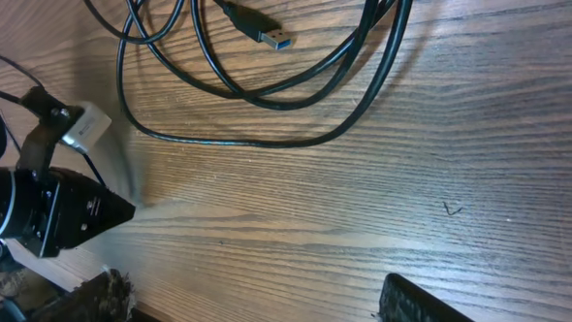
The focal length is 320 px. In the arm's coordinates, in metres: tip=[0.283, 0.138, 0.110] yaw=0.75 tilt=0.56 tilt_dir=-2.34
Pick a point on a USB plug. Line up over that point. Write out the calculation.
USB plug: at (267, 35)
Where the gripper would land: (368, 156)
Error right in the image ≈ -0.064 m
Error up in the image ≈ 0.065 m
Image right, in the arm's axes = (cos(yaw), sin(yaw)) = (cos(0.75), sin(0.75)) = (0.732, 0.682)
Image up, in the arm's axes = (-sin(yaw), cos(yaw)) = (-0.682, 0.732)
Move = error right * image right + error up * image up = -0.064 * (0.732, 0.682) + 0.065 * (-0.682, 0.732) = (-0.091, 0.004) m
New position = tip + move = (0.283, 0.138) + (-0.091, 0.004) = (0.192, 0.142) m
Length of the move = sqrt((-0.091)^2 + 0.004^2) = 0.091 m
Already lined up (within 0.02 m)? 0.091 >= 0.02, so no
